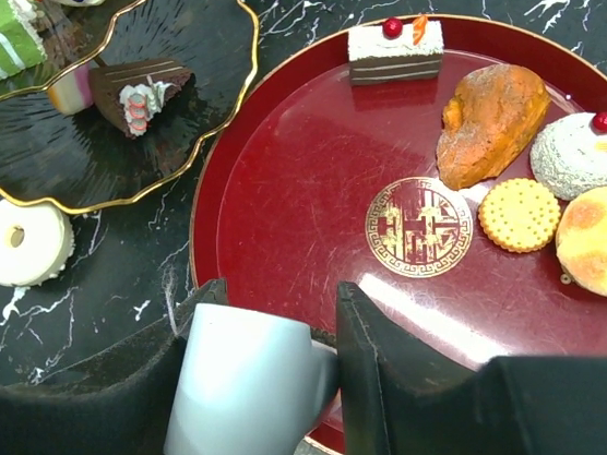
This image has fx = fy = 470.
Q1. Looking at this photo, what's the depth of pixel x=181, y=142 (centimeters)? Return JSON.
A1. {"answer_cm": 35.3}

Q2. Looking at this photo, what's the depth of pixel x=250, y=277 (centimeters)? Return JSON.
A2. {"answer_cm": 32.8}

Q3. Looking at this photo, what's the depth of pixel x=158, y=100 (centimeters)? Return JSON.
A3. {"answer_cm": 35.8}

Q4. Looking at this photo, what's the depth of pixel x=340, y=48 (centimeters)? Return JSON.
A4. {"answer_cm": 35.3}

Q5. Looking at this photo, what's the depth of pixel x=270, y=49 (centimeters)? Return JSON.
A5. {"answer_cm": 38.5}

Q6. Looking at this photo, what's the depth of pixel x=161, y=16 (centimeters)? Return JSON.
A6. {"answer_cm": 40.2}

